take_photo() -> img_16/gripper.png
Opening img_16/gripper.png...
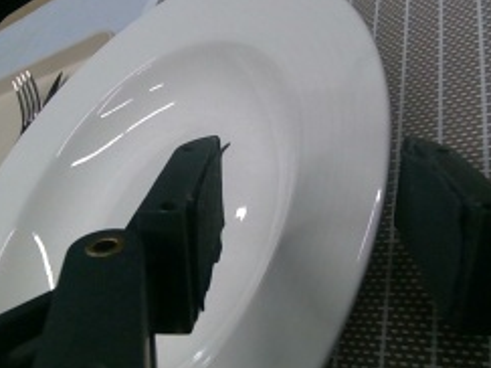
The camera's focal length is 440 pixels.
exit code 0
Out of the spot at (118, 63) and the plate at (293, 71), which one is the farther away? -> spot at (118, 63)
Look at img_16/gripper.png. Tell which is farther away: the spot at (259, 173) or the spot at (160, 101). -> spot at (160, 101)
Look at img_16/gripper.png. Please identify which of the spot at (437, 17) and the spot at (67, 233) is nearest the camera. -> spot at (437, 17)
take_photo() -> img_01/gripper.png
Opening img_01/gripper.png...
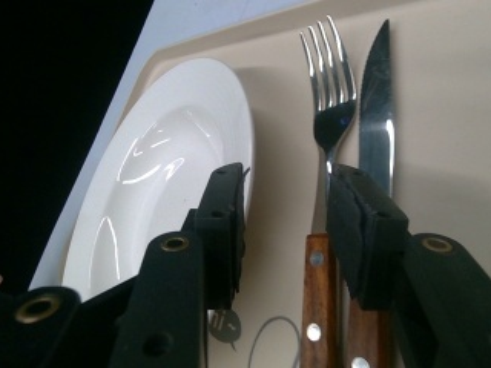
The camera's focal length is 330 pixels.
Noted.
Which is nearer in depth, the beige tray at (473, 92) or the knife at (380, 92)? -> beige tray
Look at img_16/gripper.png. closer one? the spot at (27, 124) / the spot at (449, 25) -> spot at (449, 25)
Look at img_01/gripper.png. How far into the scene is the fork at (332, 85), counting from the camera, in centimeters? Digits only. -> 16.5
